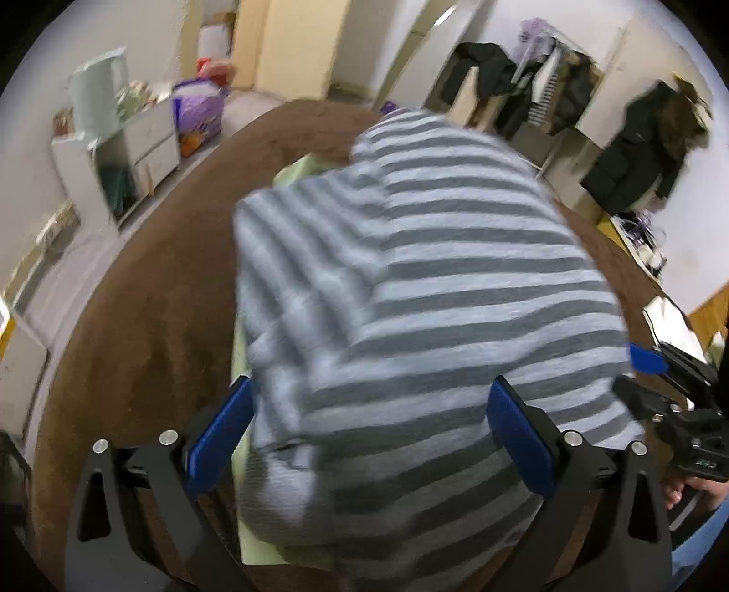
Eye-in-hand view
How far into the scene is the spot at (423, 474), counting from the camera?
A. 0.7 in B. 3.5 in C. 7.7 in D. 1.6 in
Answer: B
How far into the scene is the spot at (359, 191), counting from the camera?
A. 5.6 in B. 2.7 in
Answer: A
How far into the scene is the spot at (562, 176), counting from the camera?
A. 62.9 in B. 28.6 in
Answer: A
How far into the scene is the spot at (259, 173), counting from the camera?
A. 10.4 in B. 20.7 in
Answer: A
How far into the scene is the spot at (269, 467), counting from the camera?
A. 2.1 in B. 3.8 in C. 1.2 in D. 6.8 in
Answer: B
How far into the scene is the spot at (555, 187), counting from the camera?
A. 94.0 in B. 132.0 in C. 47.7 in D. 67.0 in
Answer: D
